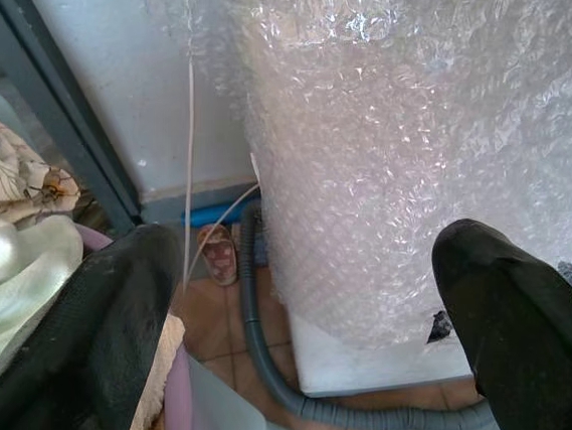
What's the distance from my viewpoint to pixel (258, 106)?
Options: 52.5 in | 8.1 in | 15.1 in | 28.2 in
8.1 in
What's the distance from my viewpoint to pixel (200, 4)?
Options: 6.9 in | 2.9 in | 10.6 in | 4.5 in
6.9 in
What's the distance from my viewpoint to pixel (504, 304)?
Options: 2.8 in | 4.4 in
2.8 in
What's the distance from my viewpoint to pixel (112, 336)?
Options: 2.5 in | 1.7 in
2.5 in
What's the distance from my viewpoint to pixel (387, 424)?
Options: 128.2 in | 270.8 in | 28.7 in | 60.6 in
28.7 in
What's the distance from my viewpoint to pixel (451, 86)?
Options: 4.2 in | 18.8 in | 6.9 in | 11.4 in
6.9 in
